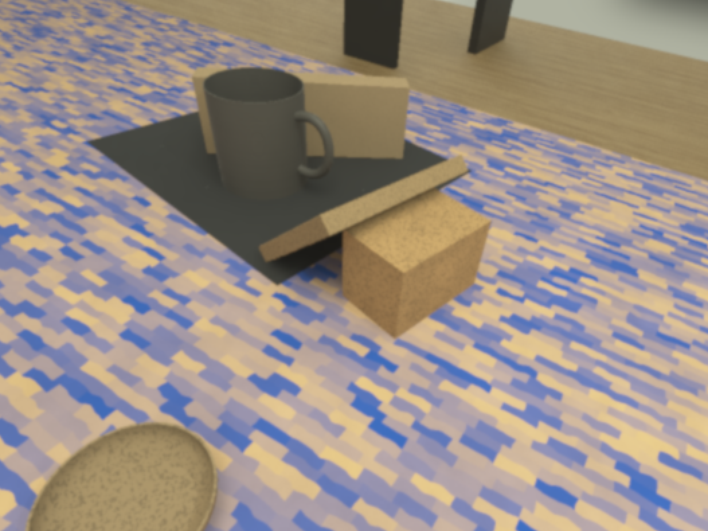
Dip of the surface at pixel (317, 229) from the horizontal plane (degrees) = 89
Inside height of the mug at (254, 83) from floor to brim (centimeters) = 10.0
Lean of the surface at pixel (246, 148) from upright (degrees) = 1
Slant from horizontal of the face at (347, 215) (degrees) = 48
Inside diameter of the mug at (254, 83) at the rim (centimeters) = 9.5
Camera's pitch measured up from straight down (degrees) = 50
